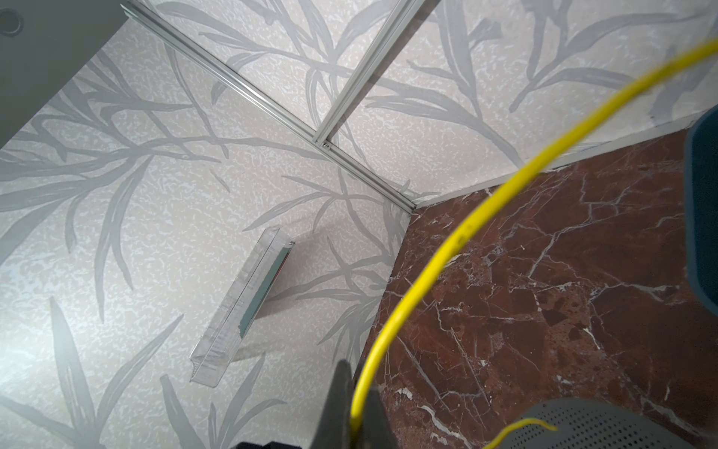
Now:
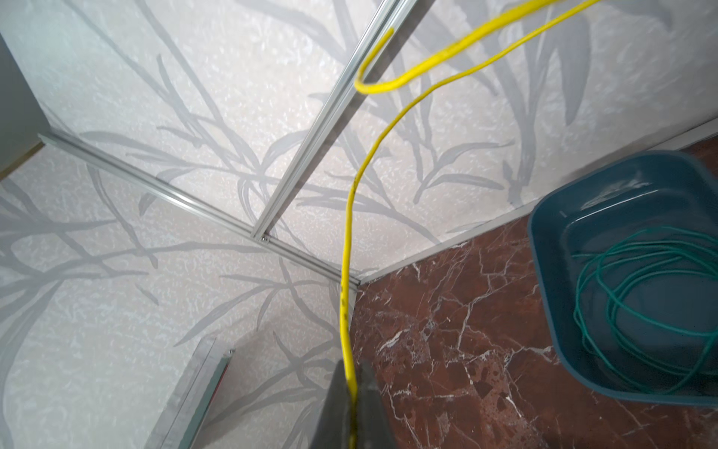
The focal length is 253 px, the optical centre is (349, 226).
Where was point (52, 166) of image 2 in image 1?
[136, 42]
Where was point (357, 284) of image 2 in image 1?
[412, 208]
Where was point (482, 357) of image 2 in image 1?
[561, 288]
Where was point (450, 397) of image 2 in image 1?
[509, 320]
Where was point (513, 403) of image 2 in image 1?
[592, 335]
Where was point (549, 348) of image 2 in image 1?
[663, 287]
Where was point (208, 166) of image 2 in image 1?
[278, 50]
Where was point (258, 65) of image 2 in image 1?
out of view
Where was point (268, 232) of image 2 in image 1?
[330, 139]
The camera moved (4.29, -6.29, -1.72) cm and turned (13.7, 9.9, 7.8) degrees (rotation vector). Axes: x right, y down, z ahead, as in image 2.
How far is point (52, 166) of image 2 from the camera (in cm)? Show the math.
Match in image 1: (136, 42)
Lens distortion: small, but non-square pixels can throw off triangulation
Estimated depth ≈ 63.3 cm
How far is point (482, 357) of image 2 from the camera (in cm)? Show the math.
Match in image 1: (561, 288)
Lens distortion: small, but non-square pixels can throw off triangulation
Estimated depth ≈ 41.8 cm
